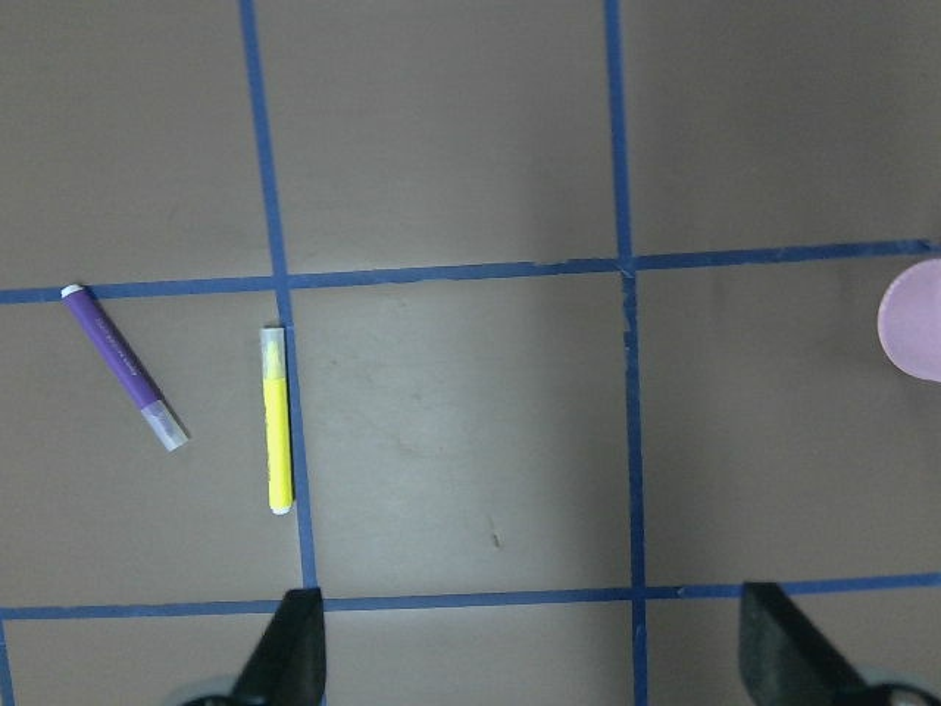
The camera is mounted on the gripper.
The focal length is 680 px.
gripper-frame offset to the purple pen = 28 cm left; 4 cm up; 32 cm forward.
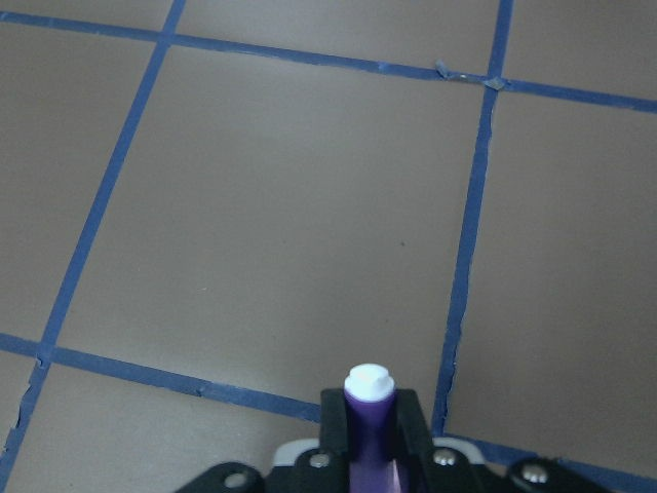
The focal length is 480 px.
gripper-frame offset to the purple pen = 0 cm left; 2 cm up; 1 cm back.
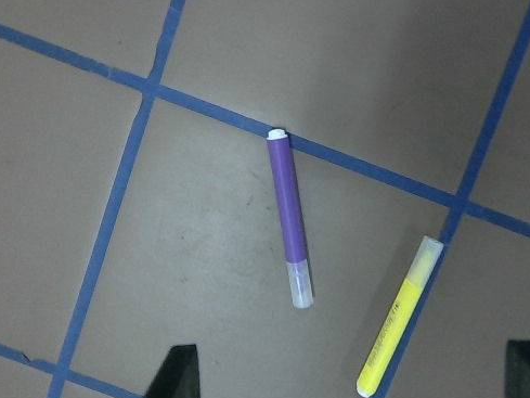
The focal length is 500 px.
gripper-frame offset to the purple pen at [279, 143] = 4 cm left; 6 cm up; 21 cm forward.
